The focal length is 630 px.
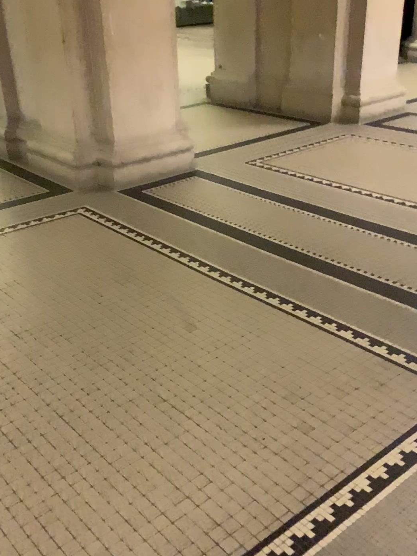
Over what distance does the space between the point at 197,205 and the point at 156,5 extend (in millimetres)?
1388

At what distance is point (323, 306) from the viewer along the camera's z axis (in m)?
2.72

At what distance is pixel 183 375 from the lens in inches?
90.1

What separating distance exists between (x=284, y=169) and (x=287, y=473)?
10.1 ft

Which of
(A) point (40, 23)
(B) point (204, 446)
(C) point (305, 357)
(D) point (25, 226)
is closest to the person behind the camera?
(B) point (204, 446)

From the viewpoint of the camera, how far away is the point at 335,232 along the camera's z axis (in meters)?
3.48

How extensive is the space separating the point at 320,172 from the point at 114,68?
1.56m

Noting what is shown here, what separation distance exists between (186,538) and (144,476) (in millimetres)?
267

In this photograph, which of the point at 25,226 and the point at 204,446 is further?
the point at 25,226

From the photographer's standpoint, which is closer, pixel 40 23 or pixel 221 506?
pixel 221 506

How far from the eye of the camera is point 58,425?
2041mm

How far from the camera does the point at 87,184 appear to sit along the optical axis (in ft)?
14.2

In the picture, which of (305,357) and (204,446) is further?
(305,357)

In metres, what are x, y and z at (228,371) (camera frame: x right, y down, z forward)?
(0.07, 0.35, 2.30)

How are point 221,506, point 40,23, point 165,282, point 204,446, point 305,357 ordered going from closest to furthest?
point 221,506, point 204,446, point 305,357, point 165,282, point 40,23

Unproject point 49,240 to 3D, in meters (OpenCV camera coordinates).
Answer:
(-0.89, -0.21, 3.52)

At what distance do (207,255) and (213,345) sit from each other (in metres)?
0.88

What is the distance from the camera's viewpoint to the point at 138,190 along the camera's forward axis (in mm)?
4260

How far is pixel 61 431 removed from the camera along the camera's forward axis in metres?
2.01

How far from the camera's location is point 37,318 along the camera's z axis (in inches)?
106

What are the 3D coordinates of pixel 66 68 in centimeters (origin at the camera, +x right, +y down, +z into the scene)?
(-91, -135, 413)

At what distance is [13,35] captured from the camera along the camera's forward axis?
485cm

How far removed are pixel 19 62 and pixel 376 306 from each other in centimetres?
357
